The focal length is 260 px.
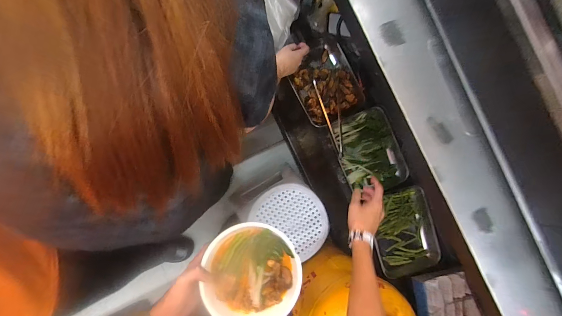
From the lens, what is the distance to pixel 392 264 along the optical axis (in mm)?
813

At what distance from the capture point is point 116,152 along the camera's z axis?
236mm

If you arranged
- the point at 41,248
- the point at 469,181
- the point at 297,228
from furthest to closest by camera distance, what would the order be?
the point at 297,228, the point at 41,248, the point at 469,181

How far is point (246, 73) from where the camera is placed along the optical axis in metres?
0.282

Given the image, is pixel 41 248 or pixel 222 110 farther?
pixel 41 248

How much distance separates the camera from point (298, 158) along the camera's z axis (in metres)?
1.253

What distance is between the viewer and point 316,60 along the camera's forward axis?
85.5 cm

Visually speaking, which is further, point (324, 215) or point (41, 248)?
point (324, 215)

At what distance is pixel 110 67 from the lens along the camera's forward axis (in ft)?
0.638

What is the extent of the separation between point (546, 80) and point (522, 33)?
0.061 metres

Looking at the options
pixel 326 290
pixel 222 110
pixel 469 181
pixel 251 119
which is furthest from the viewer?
pixel 326 290

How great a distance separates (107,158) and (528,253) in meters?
0.572

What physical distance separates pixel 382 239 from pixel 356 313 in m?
0.425

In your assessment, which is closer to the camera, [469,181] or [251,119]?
[251,119]

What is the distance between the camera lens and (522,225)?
0.388m

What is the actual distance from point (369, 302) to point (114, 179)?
440mm

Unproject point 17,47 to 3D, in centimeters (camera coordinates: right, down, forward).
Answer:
(-17.5, -7.3, 17.2)

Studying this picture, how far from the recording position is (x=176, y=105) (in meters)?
0.232

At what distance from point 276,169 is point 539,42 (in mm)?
1091

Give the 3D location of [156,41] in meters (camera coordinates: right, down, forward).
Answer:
(-0.094, -0.088, 0.196)

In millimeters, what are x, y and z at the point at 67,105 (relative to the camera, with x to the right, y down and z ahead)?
(-160, -39, 195)

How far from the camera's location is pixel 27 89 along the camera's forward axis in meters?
0.183

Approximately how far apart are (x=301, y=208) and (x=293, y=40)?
566mm
